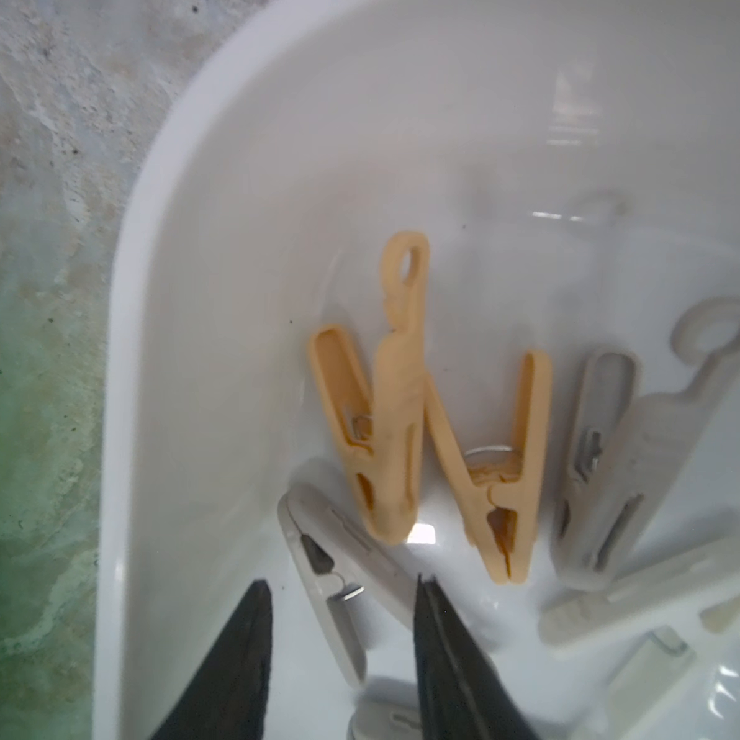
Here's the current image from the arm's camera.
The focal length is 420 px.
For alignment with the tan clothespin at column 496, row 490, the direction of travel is right.
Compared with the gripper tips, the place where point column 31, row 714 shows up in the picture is lower.
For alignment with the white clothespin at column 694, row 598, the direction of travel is right.
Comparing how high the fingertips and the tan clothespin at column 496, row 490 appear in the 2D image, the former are lower.
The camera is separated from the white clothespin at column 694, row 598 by 11 cm.
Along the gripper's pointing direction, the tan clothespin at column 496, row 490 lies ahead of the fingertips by 2 cm.
